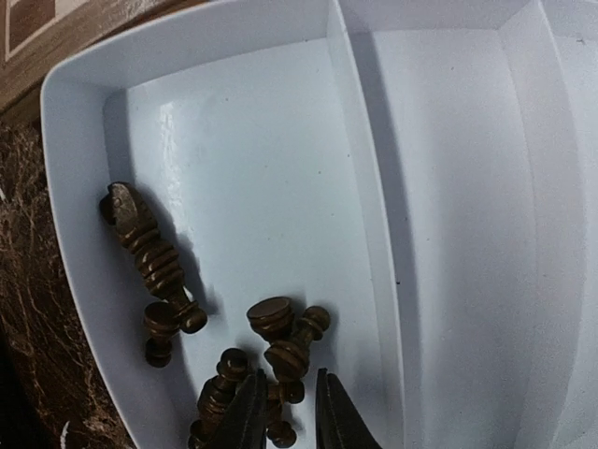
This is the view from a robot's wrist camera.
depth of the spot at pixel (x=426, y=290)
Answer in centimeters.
~12 centimetres
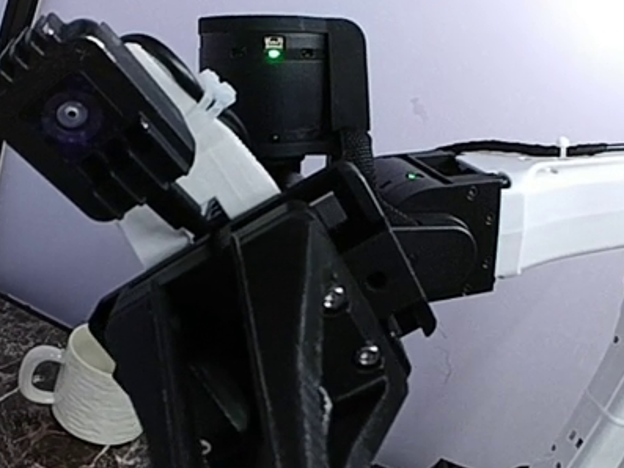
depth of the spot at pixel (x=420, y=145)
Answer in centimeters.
~58 centimetres
